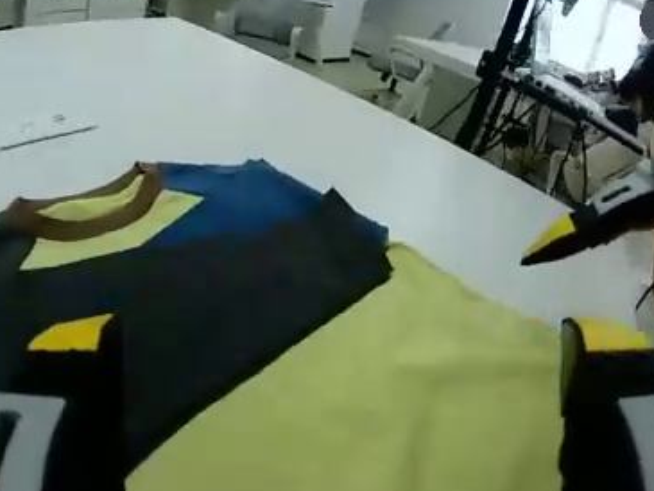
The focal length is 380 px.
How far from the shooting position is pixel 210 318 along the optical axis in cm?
21.3

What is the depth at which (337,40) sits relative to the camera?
4.163 metres

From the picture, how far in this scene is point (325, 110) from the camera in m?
0.536

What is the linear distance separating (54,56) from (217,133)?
39.3cm

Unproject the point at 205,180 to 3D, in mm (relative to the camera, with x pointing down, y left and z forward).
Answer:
(-54, 107, 315)

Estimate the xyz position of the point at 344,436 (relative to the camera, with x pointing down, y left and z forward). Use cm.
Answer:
(10.0, -0.8, 17.9)

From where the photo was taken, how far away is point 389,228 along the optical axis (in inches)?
13.31

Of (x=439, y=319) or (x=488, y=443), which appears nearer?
(x=488, y=443)

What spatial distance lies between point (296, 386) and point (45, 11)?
2275 mm

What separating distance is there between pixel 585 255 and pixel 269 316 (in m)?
0.379

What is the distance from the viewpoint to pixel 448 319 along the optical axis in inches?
10.34

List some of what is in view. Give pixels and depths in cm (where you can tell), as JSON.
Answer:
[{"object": "white table", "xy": [17, 85], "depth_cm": 35.7}, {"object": "tripod stand", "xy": [509, 49], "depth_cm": 63.3}, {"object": "brown collar", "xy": [88, 210], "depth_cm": 24.2}, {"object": "seated person", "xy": [653, 67]}, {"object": "dark grey panel", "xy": [196, 309], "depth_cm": 21.4}]

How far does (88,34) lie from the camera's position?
0.590 m

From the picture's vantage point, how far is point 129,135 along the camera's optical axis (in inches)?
13.62

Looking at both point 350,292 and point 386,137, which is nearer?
point 350,292

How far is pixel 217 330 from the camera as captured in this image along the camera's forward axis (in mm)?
207

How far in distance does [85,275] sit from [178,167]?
14.9 centimetres

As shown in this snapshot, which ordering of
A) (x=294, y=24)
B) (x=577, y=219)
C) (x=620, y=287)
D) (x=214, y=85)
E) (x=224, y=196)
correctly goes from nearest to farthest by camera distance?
(x=577, y=219) < (x=224, y=196) < (x=620, y=287) < (x=214, y=85) < (x=294, y=24)
